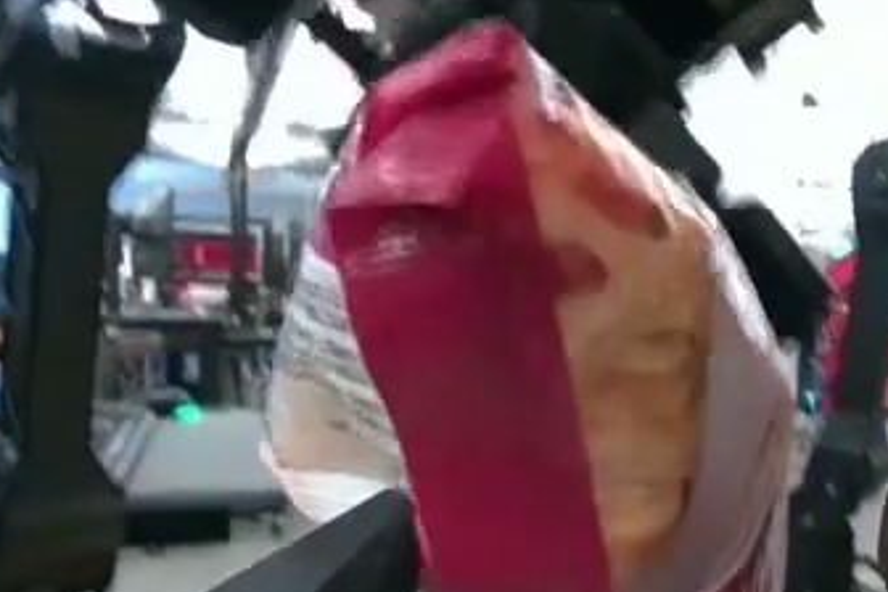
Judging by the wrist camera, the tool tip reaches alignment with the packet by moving up.
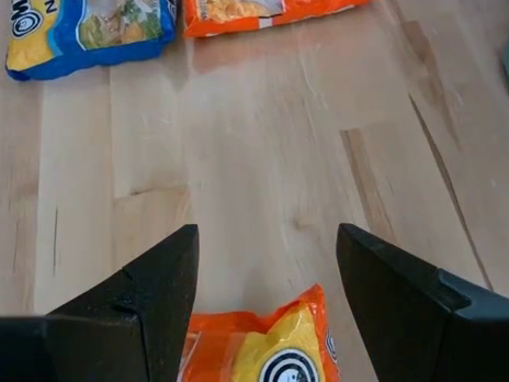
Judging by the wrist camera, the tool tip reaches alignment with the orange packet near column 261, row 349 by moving down.
